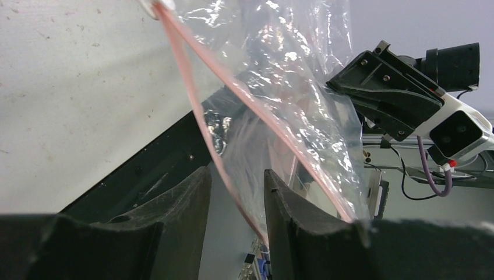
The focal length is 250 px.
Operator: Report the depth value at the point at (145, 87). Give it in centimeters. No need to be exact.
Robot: About 40 cm
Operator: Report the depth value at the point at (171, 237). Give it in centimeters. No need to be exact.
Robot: About 7 cm
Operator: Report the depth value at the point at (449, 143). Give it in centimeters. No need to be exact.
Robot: About 27 cm
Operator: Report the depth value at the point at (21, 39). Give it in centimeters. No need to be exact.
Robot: About 25 cm
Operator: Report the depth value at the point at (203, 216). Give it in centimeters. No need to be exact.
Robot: About 12 cm
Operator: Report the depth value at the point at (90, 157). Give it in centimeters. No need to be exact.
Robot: About 32 cm
